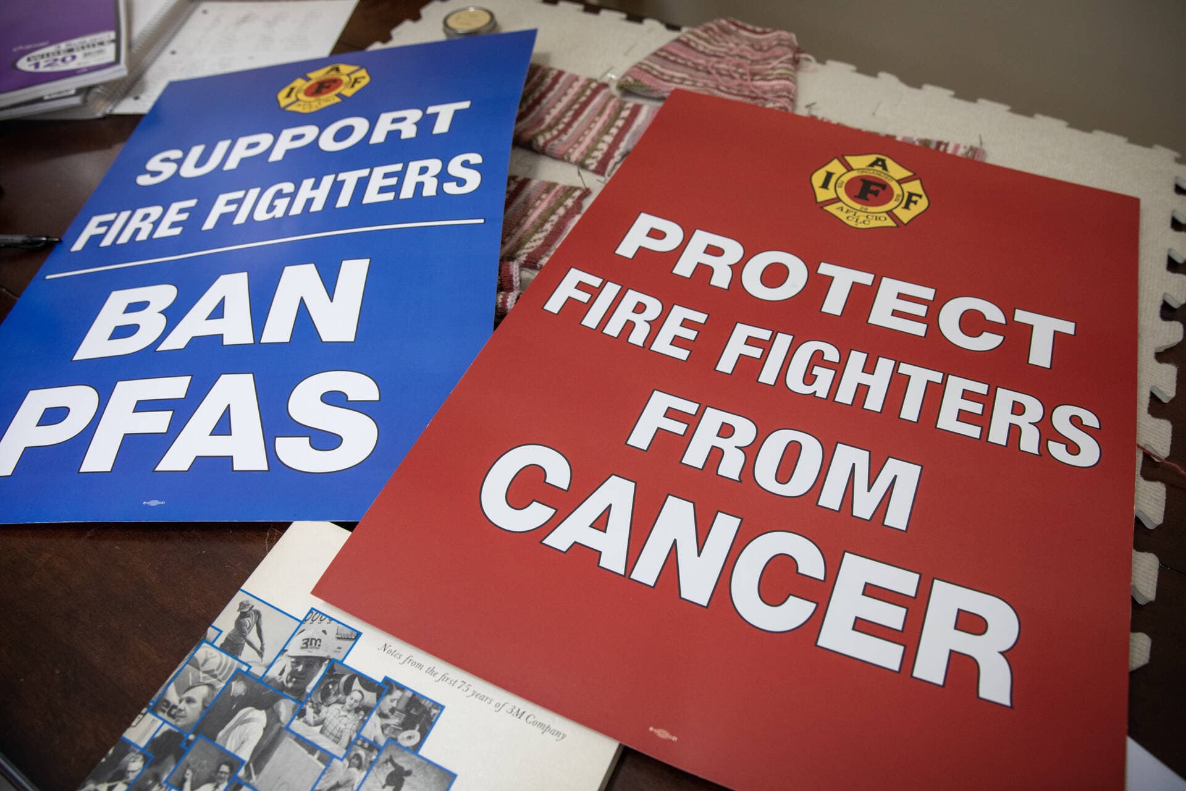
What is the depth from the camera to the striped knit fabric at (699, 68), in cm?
90.6
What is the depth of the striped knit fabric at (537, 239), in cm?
77.5
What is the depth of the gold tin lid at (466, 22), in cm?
96.8
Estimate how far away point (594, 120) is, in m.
0.866
